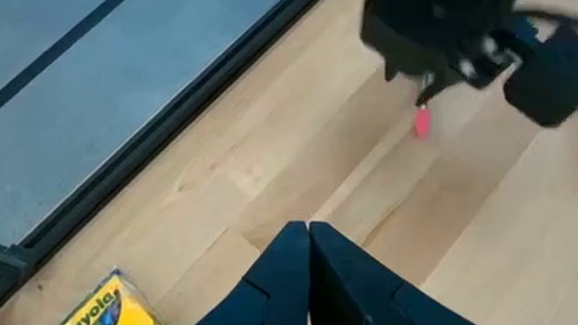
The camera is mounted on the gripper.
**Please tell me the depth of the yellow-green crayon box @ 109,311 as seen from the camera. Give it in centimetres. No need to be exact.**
around 33 centimetres

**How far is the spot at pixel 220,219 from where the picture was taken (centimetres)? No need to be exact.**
around 39 centimetres

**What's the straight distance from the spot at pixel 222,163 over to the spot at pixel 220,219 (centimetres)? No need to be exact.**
around 5 centimetres

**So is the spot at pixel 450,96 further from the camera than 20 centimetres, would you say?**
yes

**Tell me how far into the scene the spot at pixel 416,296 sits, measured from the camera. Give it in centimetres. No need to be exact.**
around 7 centimetres

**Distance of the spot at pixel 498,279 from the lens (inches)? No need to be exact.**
around 13 inches

